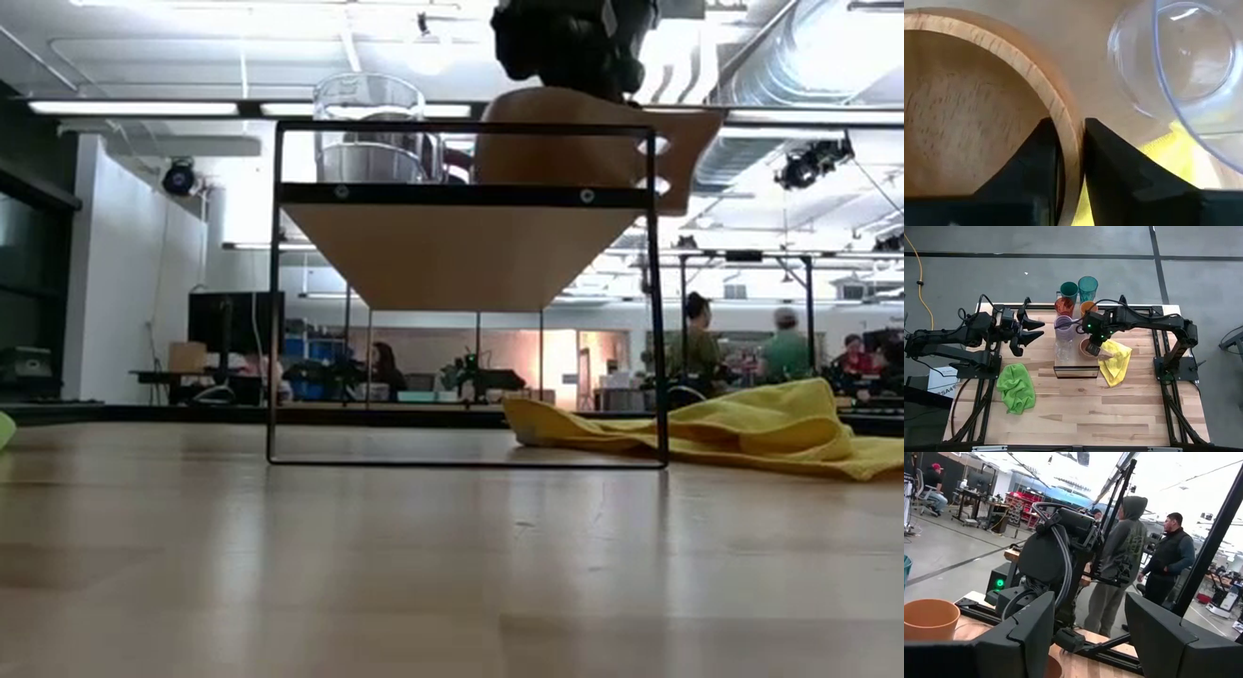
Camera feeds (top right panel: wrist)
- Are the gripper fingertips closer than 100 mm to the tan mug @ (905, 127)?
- Yes
